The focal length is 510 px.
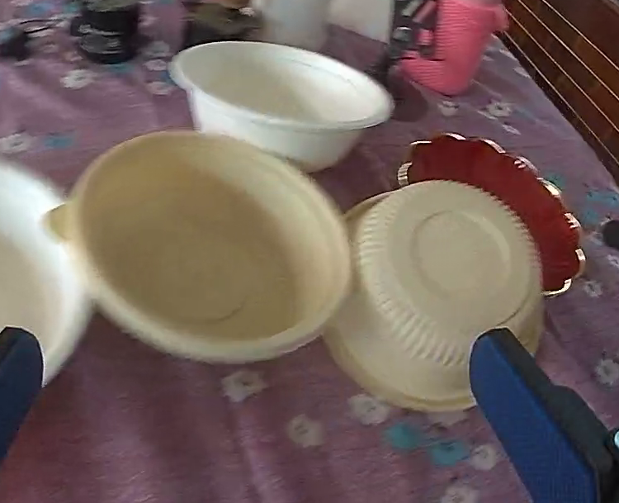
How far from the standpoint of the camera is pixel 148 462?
0.214m

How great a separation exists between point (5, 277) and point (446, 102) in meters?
0.429

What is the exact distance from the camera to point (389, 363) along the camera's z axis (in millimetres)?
262

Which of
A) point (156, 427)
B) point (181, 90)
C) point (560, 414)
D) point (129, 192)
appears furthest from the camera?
point (181, 90)

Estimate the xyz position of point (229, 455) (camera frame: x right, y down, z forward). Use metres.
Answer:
(-0.036, 0.099, 0.229)

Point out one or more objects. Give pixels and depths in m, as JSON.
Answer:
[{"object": "table", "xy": [177, 494], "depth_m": 0.209}, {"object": "cream bowl", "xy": [210, 246], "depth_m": 0.298}, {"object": "upturned ribbed bowl", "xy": [432, 287], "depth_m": 0.255}]

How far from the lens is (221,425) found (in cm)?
23.7

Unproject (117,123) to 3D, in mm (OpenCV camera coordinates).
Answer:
(-141, -92, 346)

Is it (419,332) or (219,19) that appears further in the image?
(219,19)

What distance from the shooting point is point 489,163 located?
40.9 cm

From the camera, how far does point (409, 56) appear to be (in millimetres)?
438

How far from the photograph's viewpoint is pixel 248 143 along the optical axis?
0.297 m

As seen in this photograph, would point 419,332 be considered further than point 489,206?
No

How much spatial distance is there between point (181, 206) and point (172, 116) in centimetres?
11.8

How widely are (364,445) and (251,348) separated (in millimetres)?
91

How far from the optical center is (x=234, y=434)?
0.237 meters

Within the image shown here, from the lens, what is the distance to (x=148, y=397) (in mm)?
235

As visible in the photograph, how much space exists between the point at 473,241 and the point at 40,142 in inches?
11.42
